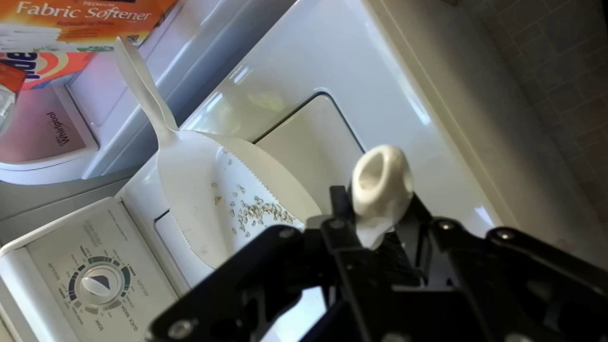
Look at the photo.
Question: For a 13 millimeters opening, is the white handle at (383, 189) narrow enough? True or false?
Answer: False

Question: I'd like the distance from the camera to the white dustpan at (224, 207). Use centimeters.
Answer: Approx. 50.3 centimeters

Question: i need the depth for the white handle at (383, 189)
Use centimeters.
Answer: Approx. 14.6 centimeters

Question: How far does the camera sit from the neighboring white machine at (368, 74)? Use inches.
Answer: Approx. 13.2 inches

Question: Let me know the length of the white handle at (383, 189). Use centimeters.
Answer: Approx. 3.9 centimeters

